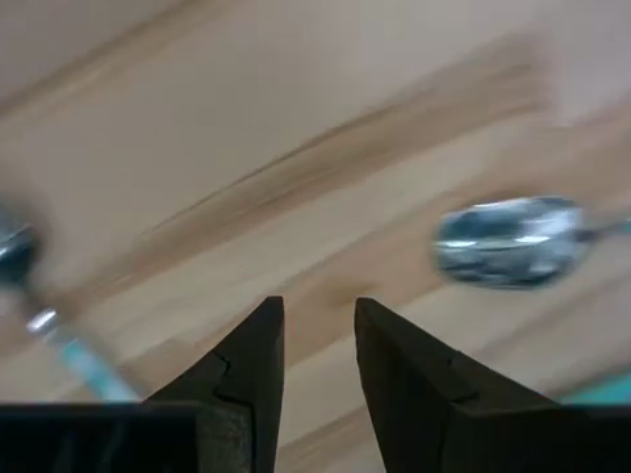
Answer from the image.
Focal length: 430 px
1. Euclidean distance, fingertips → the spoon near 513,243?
About 103 mm.
